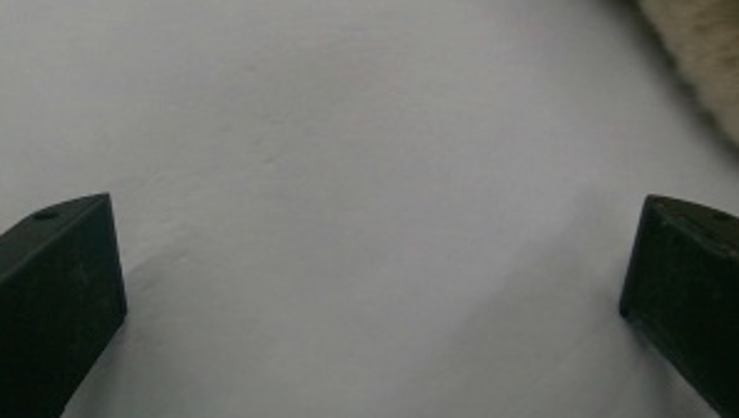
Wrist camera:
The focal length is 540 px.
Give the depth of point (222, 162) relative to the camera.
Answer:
approx. 4.4 inches
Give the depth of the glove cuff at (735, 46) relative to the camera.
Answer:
approx. 4.5 inches
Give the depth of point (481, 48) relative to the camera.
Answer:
approx. 5.1 inches
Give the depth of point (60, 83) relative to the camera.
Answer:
approx. 4.7 inches
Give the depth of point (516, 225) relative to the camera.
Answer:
approx. 4.3 inches
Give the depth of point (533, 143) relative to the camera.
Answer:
approx. 4.7 inches
